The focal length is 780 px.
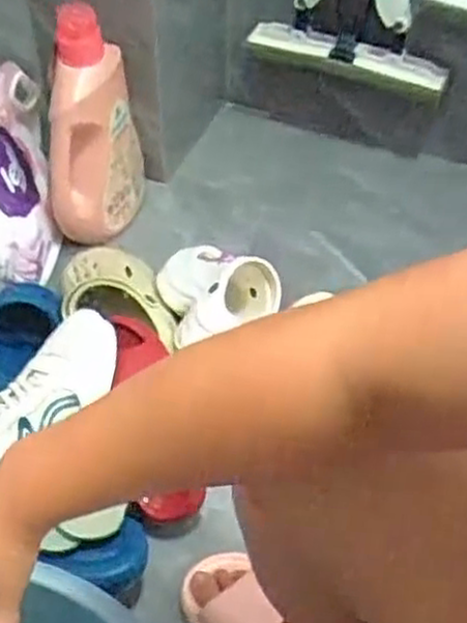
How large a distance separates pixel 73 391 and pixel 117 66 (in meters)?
0.547

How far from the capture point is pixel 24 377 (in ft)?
2.727

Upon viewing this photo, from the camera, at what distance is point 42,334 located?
96.6 cm

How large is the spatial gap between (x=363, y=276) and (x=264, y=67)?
0.380 meters

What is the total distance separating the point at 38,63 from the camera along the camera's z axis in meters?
1.303

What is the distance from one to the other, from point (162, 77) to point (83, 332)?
59.6 centimetres

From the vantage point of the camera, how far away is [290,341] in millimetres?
347

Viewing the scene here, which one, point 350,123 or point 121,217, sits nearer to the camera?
point 121,217

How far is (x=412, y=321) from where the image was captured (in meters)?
0.329

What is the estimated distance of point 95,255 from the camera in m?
1.079

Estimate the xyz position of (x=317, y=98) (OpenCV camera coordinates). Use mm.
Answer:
(137, -347, 1329)

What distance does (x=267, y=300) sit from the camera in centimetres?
102.2

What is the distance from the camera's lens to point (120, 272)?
3.515 feet

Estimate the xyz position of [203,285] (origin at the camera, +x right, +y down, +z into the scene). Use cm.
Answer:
(-3.8, -3.2, 99.3)

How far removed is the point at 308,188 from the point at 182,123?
236 mm

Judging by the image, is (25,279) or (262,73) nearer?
(25,279)

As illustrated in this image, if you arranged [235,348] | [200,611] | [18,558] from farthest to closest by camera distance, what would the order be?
1. [200,611]
2. [18,558]
3. [235,348]

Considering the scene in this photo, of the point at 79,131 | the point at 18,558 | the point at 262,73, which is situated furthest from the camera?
the point at 262,73

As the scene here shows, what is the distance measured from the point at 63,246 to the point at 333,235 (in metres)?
0.430

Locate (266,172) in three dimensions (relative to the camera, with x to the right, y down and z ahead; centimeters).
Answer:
(5.3, -22.5, 130.2)

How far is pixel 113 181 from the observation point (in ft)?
3.805

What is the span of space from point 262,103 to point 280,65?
0.105 meters

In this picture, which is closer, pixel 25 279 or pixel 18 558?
pixel 18 558
